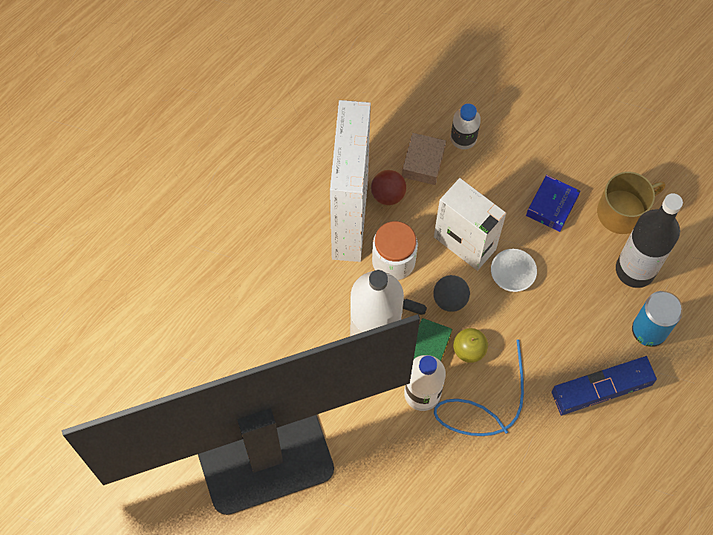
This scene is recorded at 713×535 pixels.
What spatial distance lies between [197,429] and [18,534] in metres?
0.454

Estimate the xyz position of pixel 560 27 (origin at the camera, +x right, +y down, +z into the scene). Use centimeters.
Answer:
(41.0, -48.1, 262.4)

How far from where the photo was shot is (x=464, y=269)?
2.430 metres

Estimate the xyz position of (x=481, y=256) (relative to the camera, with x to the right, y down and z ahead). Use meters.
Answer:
(0.227, -0.020, 2.367)

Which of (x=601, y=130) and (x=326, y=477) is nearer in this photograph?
(x=326, y=477)

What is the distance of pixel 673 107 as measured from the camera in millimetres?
2559

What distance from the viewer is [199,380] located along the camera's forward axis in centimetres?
234.6

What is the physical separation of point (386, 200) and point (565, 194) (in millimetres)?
338

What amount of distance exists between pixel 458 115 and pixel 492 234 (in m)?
0.270

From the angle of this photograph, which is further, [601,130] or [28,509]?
[601,130]

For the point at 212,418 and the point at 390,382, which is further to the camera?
the point at 390,382

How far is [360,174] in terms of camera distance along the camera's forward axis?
2159 mm

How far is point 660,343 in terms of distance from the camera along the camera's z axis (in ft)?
7.764

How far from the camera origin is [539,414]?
2.328 metres

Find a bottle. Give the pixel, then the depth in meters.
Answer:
(465, 127), 2.447 meters

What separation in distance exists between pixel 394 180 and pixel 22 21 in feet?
2.735

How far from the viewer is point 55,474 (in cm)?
228.2

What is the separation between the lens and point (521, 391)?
234.0cm
